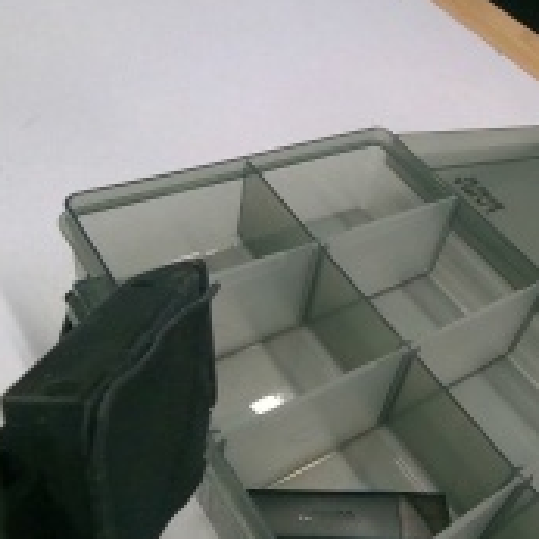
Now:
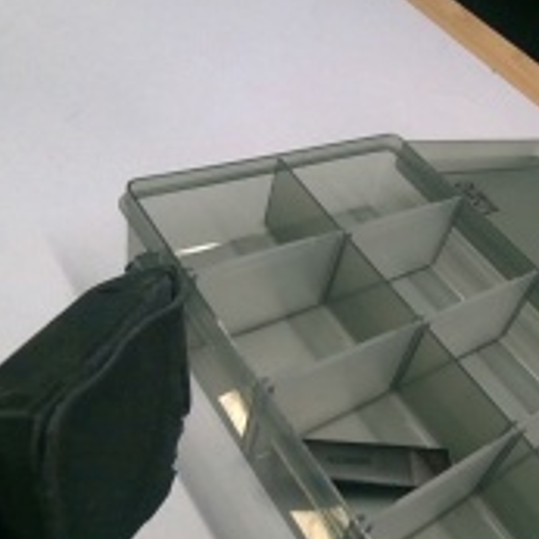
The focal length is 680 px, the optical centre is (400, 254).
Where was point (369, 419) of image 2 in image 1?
[355, 459]
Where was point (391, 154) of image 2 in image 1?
[379, 150]
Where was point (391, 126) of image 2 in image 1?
[382, 118]
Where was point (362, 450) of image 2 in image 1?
[345, 499]
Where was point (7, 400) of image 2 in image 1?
on the gripper
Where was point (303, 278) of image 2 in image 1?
[277, 297]
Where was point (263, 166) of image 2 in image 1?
[228, 171]
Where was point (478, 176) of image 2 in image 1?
[480, 169]
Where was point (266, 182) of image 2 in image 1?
[234, 188]
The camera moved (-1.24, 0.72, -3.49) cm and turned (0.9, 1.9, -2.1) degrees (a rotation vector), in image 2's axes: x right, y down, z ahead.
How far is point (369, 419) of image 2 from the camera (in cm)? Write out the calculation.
In image 1: (355, 459)
Lens distortion: small
Without the rotation = (355, 459) rotated by (-0.9, -1.9, 2.1) degrees = (324, 469)
Shift in y = 469 - 419 = 50 px
Pixels from centre = 469 - 254 = 215 px
Depth = (focal length * move down - pixels from centre * move ahead) / shift = (680 * 0.72 - 215 * (-3.49)) / 50 = (489.6 - (-750.35)) / 50 = 1239.95 / 50 = 24.8 cm
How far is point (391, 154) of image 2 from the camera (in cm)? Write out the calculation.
In image 1: (379, 150)
Lens distortion: small
Without the rotation = (379, 150) rotated by (-0.9, -1.9, 2.1) degrees = (360, 160)
Shift in x = 360 - 391 = -31 px
Pixels from centre = 360 - 400 = -40 px
Depth = (focal length * move right - pixels from centre * move ahead) / shift = (680 * (-1.24) - (-40) * (-3.49)) / (-31) = (-843.2 - 139.6) / (-31) = -982.8 / (-31) = 31.7 cm
